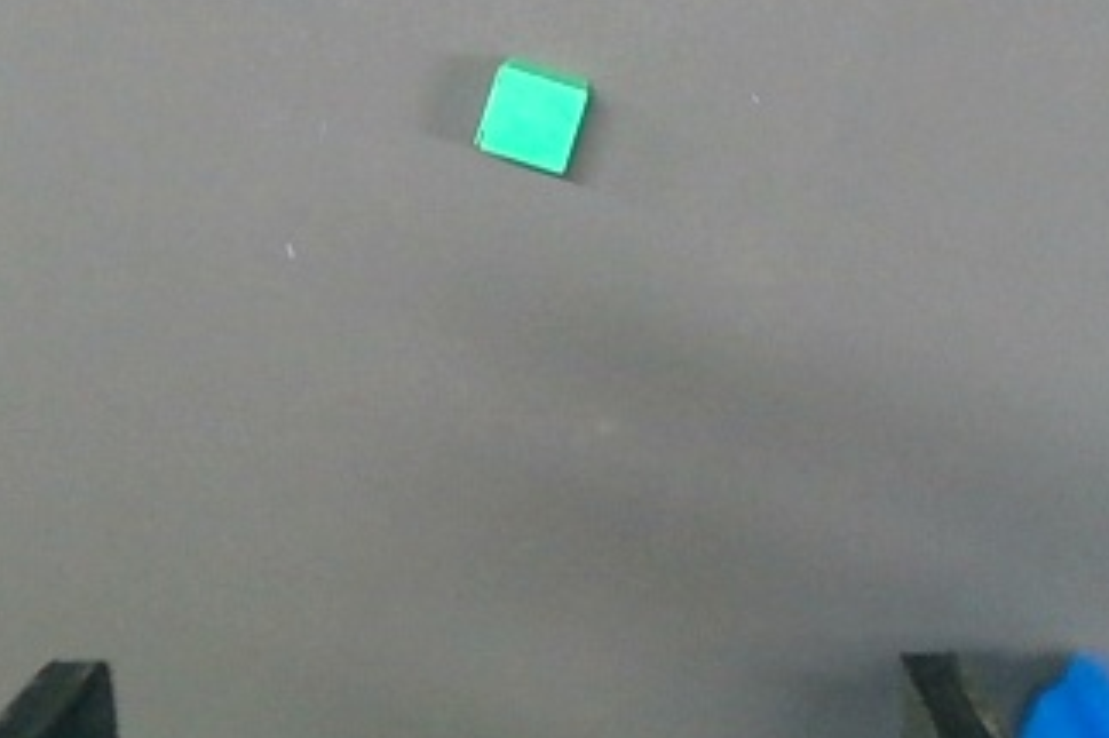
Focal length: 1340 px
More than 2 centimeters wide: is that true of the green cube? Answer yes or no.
yes
